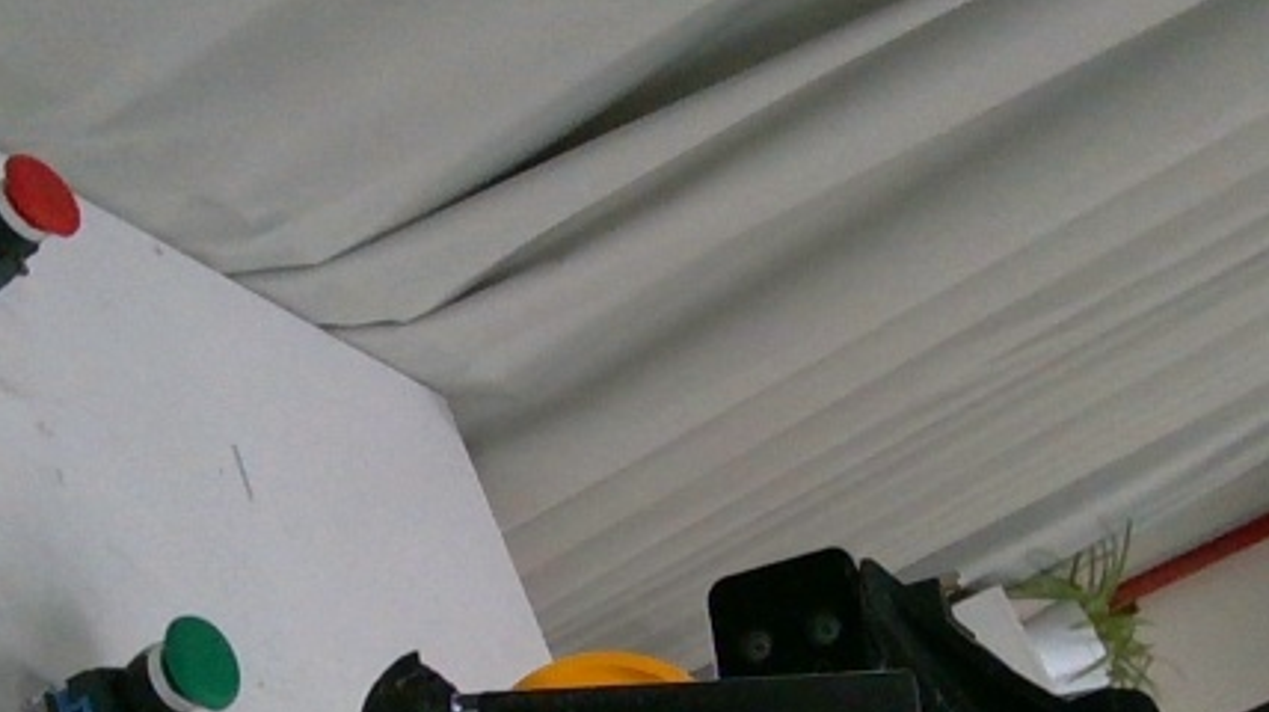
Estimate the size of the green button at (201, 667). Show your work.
Real size ≈ 3.3 cm
Endpoints: (201, 618), (201, 704)
Size in the image = 704 - 618 = 86 px
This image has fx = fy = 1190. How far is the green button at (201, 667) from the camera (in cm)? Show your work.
Depth = focal length · real size / size in the image = 1190 · 3.3 / 86 = 45.7 cm
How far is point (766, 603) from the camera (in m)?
0.224
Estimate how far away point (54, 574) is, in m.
0.497
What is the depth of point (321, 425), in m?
0.807
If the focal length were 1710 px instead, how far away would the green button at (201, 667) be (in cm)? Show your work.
Depth = focal length · real size / size in the image = 1710 · 3.3 / 86 = 65.6 cm
